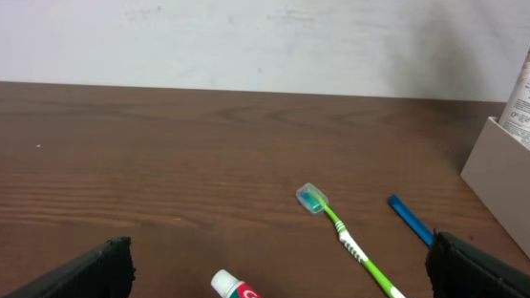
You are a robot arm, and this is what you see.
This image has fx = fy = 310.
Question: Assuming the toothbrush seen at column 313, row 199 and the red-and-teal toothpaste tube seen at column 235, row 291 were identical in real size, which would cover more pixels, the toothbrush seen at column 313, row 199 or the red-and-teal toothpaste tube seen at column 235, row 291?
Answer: the red-and-teal toothpaste tube

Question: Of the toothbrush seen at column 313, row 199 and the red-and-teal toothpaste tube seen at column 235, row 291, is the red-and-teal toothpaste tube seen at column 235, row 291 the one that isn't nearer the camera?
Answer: no

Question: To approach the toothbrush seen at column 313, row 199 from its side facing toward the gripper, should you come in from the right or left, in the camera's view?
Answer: left

